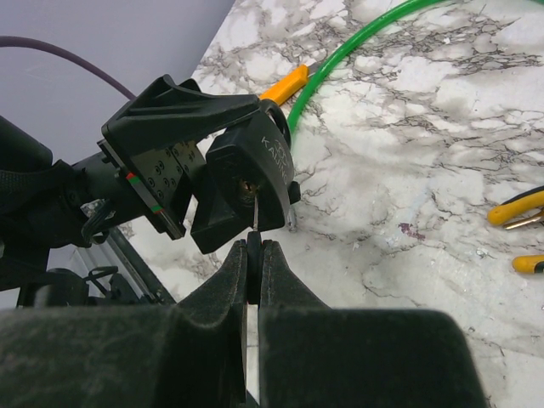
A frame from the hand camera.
Measured from the camera, the farther of the spot at column 231, row 144 and the spot at column 47, row 257 is the spot at column 47, row 257.
The range from the camera to the spot at column 150, row 217 is 21.6 centimeters.
The depth of the spot at column 201, row 17 is 66.8 centimeters.
The spot at column 376, row 178 lies at roughly 32.0 centimeters from the camera.
The spot at column 144, row 138 lies at roughly 18.3 centimeters from the camera.
The spot at column 348, row 272 appears at a camera distance of 30.4 centimeters.
From the spot at column 231, row 144 to the spot at column 150, row 217 it is 9.1 centimeters.
From the spot at column 376, row 178 to the spot at column 144, row 138 it is 21.9 centimeters.
